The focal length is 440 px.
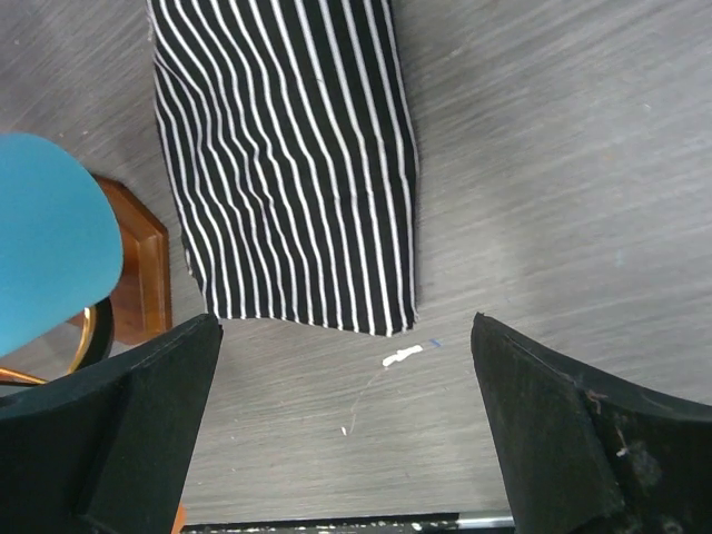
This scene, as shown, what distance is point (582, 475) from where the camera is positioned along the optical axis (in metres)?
0.079

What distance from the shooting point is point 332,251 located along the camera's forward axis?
24.8 centimetres

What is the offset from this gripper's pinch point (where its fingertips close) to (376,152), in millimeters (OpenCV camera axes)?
(16, -79, 74)

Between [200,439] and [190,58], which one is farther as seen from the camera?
[200,439]

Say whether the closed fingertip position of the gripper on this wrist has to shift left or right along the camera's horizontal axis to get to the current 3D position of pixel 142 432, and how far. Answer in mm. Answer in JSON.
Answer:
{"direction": "left", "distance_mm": 44}

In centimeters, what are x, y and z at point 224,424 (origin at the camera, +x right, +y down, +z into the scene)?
(-11.0, 13.3, 38.0)

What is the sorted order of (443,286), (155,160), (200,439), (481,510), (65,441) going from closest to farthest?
(65,441) → (443,286) → (155,160) → (481,510) → (200,439)

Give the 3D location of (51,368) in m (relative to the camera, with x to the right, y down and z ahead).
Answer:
(-0.291, 0.094, 0.422)

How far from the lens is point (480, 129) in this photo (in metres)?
0.217

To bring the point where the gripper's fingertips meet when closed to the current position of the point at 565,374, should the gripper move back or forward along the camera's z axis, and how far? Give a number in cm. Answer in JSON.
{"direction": "back", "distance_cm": 5.8}

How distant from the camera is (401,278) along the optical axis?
0.250 metres

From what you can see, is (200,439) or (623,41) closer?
(623,41)

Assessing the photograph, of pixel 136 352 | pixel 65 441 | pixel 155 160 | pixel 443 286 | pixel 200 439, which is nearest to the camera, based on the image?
pixel 65 441

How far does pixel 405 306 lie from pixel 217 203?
0.126 metres

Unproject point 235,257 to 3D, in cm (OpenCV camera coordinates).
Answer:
(-7.0, -0.9, 26.8)

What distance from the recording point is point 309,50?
0.670 ft

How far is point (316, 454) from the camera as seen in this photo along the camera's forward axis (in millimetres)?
362

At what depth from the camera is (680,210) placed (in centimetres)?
20.6

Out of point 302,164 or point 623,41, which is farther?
point 302,164

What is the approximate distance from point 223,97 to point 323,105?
0.053 metres

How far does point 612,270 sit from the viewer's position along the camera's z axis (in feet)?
0.746

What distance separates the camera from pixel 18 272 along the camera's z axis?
14.8cm

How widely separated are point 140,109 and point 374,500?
34.3 cm

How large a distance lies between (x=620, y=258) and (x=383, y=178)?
0.129m

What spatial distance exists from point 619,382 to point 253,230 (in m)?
0.207

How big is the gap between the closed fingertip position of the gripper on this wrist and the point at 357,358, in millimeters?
160

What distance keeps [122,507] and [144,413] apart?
19 mm
